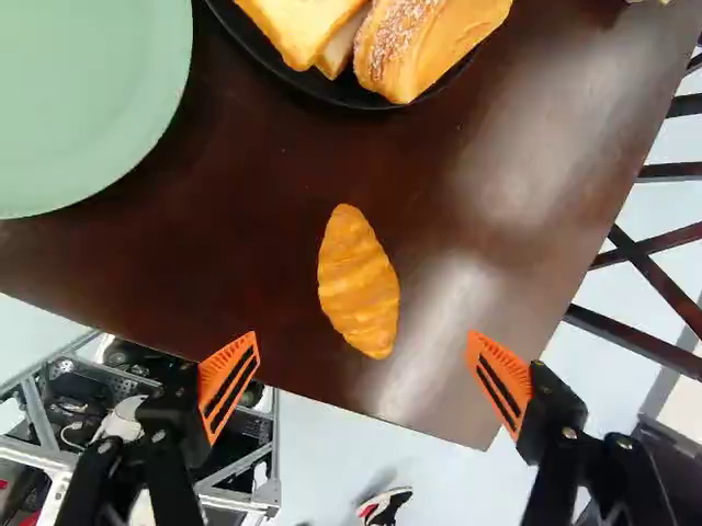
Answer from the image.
For this image, is the croissant @ column 359, row 282 less than 0.1 meters away from the camera? Return a boolean. False
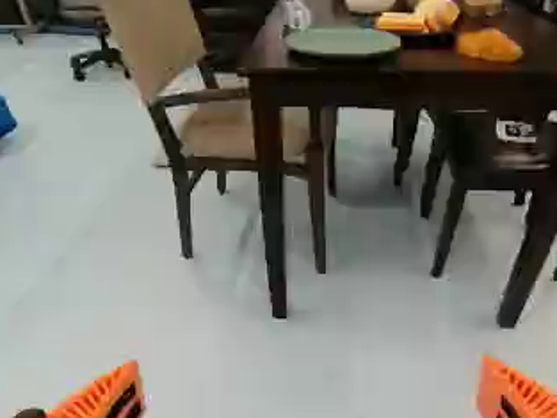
For this image, is the spot at pixel column 376, row 267 less than 1.8 meters away from the camera? Return a boolean. True
